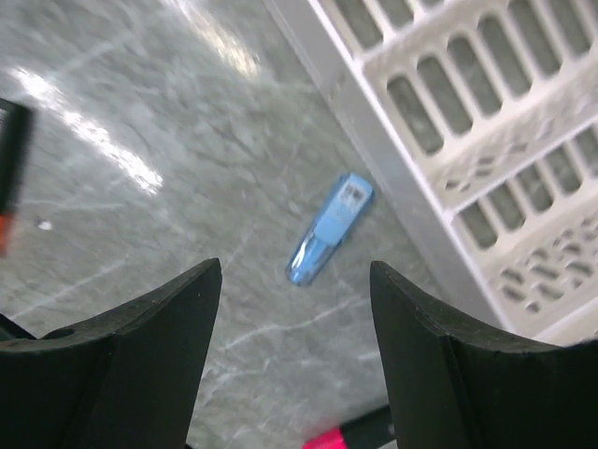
Input: Checking: how far is the point at <200, 92> from my camera right now?
a. 48.3 centimetres
b. 24.0 centimetres
Output: b
Input: Is the point at <24, 425> farther from the camera than the point at <481, 57>, or is it the other way around?
a. the point at <24, 425>
b. the point at <481, 57>
Output: b
Input: Report the depth value at the point at <124, 311>.
a. 2.6 centimetres
b. 4.9 centimetres
c. 9.0 centimetres
d. 1.4 centimetres
Output: c
Input: hey which is further back, the point at <350, 436> or the point at <178, 353>
a. the point at <178, 353>
b. the point at <350, 436>
Output: b
Input: From where this photo was taken, how far away is the point at <238, 248>?
a. 25.8 centimetres
b. 8.1 centimetres
c. 14.4 centimetres
d. 4.5 centimetres
Output: a
Input: Please give distance of the point at <24, 425> from the point at <178, 353>.
a. 8.4 centimetres
b. 5.0 centimetres
Output: b
